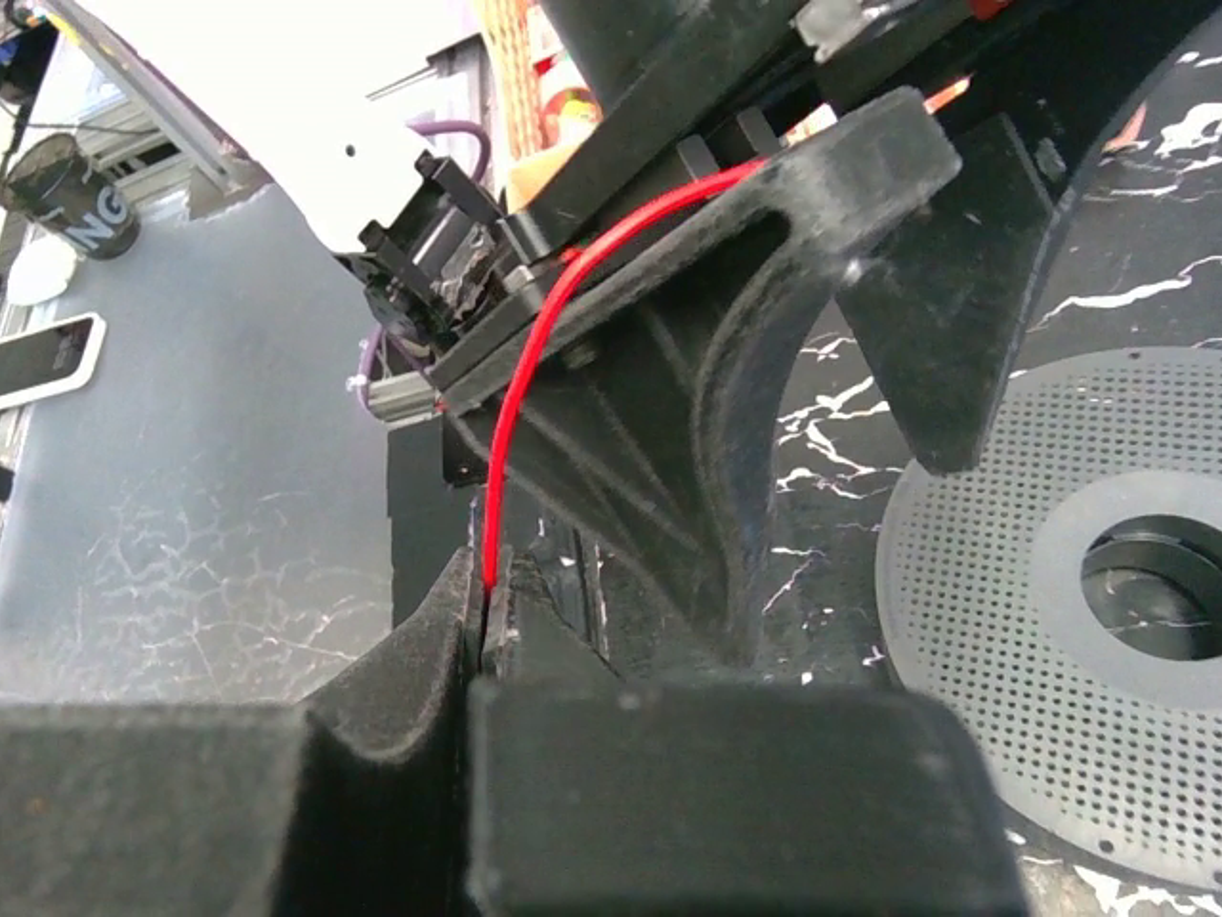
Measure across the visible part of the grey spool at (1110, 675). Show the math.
Actual size ≈ 19.3 cm
Edge pixels: (1110, 352), (1110, 860)
Size in pixels = 860 - 352 = 508 px
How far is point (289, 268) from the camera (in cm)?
68.1
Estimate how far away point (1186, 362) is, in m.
0.323
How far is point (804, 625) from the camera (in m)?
0.402
